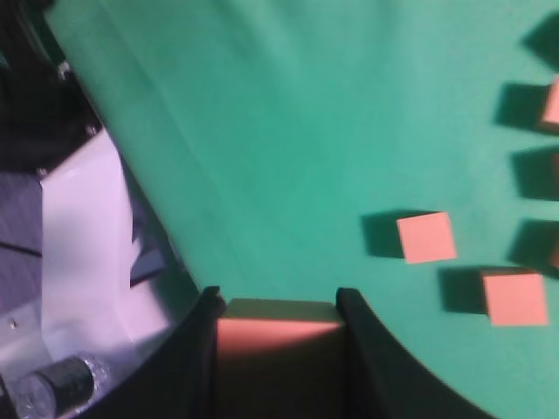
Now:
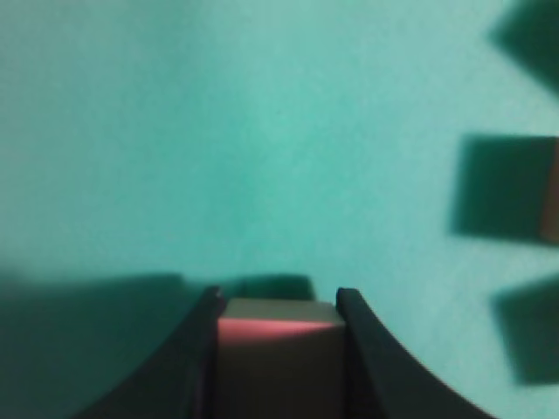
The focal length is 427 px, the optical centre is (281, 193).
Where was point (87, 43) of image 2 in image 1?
[344, 36]
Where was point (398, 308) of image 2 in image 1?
[456, 154]
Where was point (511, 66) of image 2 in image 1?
[523, 52]
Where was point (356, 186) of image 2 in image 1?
[445, 99]
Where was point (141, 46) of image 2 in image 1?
[364, 38]
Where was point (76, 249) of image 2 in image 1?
[322, 116]
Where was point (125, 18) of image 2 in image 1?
[360, 27]
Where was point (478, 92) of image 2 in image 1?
[506, 63]
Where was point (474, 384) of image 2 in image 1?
[488, 193]
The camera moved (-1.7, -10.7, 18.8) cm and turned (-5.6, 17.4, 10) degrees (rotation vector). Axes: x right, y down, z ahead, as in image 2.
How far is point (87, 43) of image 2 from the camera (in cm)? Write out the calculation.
Match in image 1: (344, 36)
Lens distortion: small
Corrected for the turn = (344, 36) rotated by (5.6, -17.4, -10) degrees = (180, -13)
Shift in x = 180 - 87 = 93 px
Pixels from centre = 180 - 281 = -101 px
Depth = (focal length * move right - pixels from centre * move ahead) / shift = (427 * (-1.7) - (-101) * 18.8) / 93 = (-725.9 - (-1898.8)) / 93 = 1172.9 / 93 = 12.6 cm
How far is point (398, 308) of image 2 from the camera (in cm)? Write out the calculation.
Match in image 1: (456, 154)
Lens distortion: small
Corrected for the turn = (456, 154) rotated by (5.6, -17.4, -10) degrees = (307, 98)
Shift in y = 98 - 308 = -210 px
Pixels from centre = 98 - 193 = -95 px
Depth = (focal length * move down - pixels from centre * move ahead) / shift = (427 * (-10.7) - (-95) * 18.8) / (-210) = (-4568.9 - (-1786)) / (-210) = -2782.9 / (-210) = 13.3 cm
